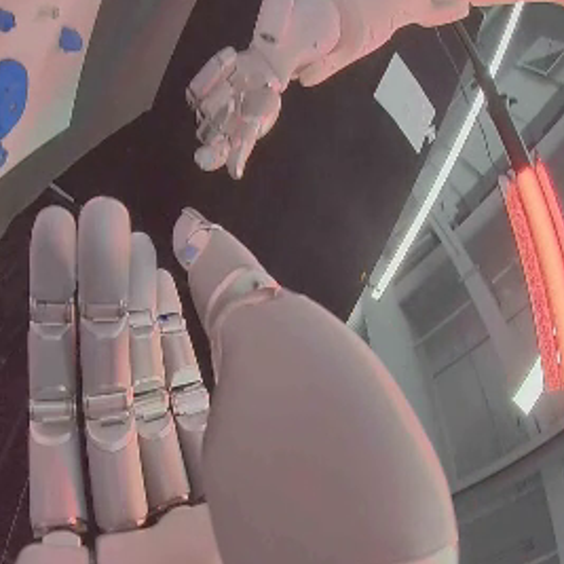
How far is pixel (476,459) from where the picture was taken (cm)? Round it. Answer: around 202 cm
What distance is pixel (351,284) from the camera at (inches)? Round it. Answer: around 51 in
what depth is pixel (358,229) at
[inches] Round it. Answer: around 49 in
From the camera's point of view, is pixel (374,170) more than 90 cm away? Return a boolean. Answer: true
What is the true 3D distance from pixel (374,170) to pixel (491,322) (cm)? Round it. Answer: around 160 cm
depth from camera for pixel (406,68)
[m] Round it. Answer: around 1.09 m
